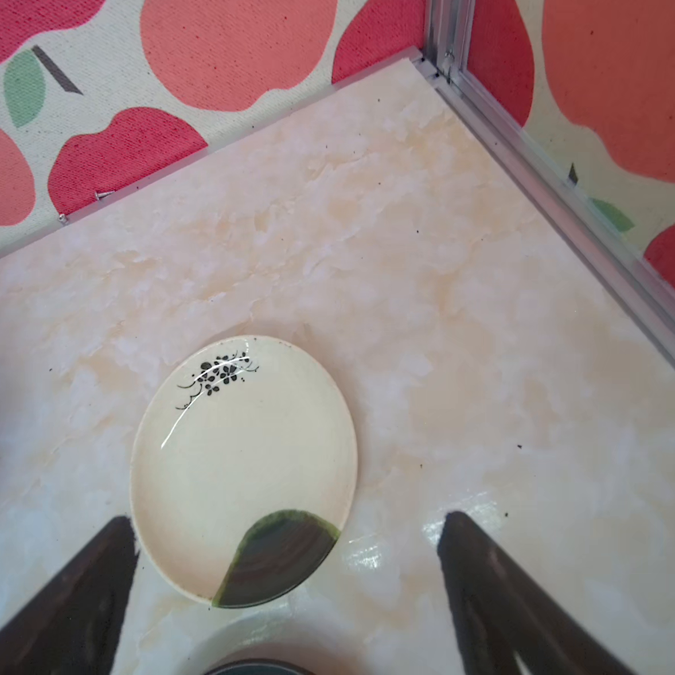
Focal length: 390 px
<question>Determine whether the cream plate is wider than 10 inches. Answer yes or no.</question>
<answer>no</answer>
